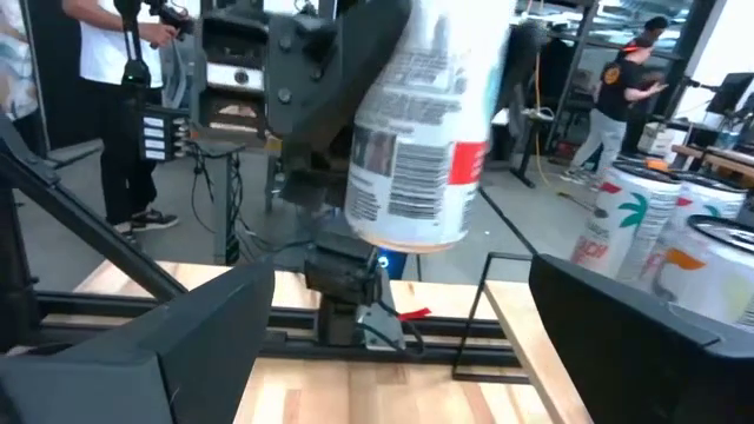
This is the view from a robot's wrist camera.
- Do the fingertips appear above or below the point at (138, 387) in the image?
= above
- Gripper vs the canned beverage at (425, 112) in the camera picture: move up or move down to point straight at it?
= up
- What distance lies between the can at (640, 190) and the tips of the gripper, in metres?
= 0.287
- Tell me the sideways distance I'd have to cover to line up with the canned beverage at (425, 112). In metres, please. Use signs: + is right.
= +0.008
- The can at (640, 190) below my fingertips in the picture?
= no
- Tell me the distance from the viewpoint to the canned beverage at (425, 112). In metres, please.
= 0.138
